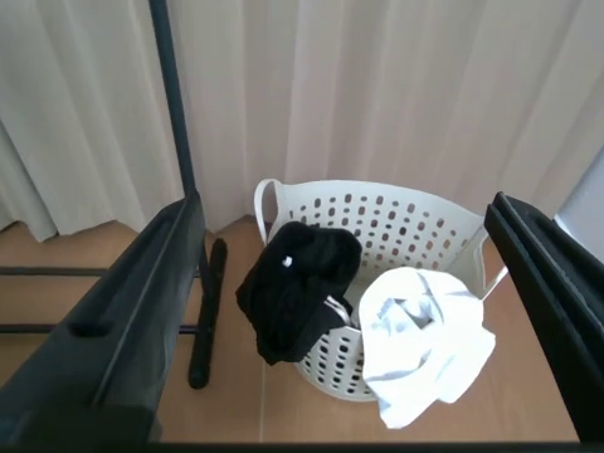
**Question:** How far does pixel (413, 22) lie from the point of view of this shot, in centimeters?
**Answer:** around 80.6 centimeters

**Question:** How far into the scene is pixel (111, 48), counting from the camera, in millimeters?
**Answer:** around 845 millimeters

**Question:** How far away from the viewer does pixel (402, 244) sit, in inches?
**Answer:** around 38.1 inches

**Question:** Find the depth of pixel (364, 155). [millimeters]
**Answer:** around 1023 millimeters

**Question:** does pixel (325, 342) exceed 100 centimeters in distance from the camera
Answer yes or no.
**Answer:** no

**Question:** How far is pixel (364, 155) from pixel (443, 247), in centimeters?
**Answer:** around 30.0 centimeters

